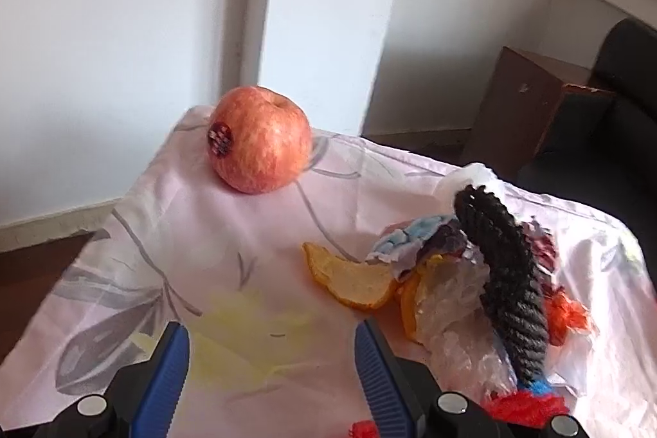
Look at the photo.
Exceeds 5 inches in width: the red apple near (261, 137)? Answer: No.
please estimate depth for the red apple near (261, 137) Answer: Looks like 10.6 inches.
